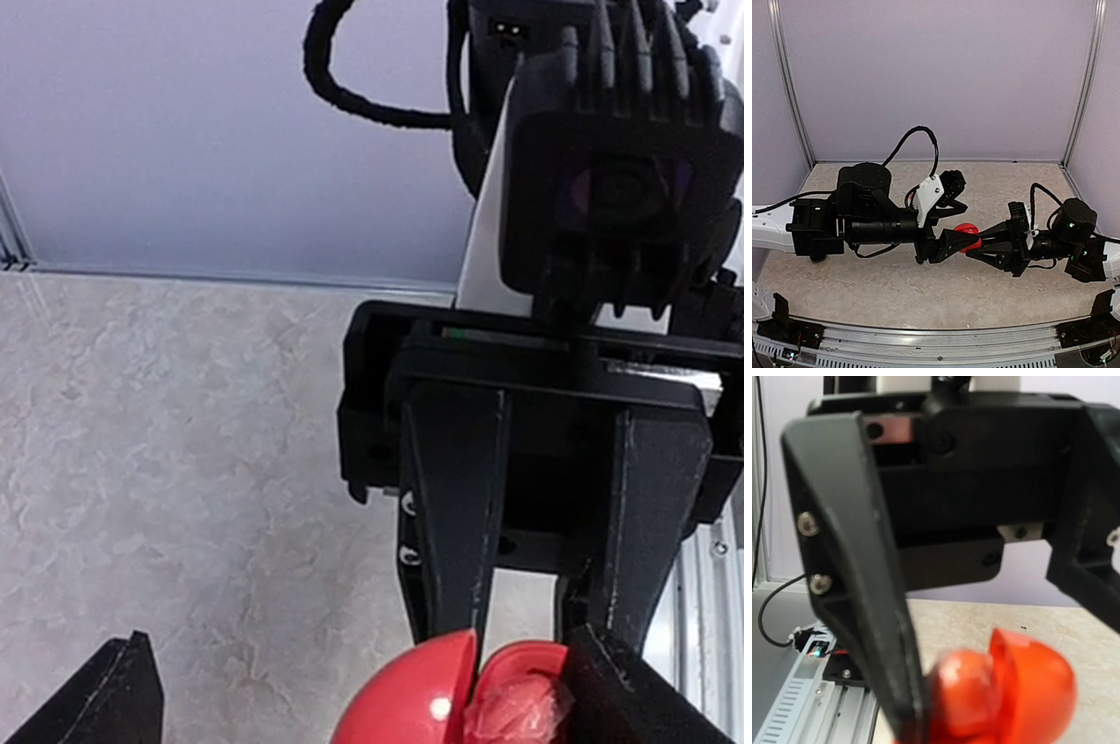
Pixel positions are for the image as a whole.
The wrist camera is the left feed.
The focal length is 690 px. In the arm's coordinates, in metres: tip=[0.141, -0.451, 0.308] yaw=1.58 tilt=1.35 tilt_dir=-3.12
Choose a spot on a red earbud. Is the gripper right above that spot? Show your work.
Red earbud: pixel (514, 723)
Going straight down, the gripper lands at: (359, 670)
Gap right in the picture ≈ 0.022 m
Gap up in the picture ≈ -0.010 m
Picture right, in the arm's axes = (cos(yaw), sin(yaw)) = (cos(1.58), sin(1.58)) = (-0.009, 1.000)
Picture up, in the arm's axes = (-sin(yaw), cos(yaw)) = (-1.000, -0.009)
Move = gap right × picture right + gap up × picture up = 0.022 × (-0.009, 1.000) + (-0.010) × (-1.000, -0.009) = (0.010, 0.022) m
Target = tip + move = (0.141, -0.451) + (0.010, 0.022) = (0.151, -0.429) m
Length of the move = √(0.010² + 0.022²) = 0.024 m
Lined up (within 0.02 m)? 0.024 ≥ 0.02, so no
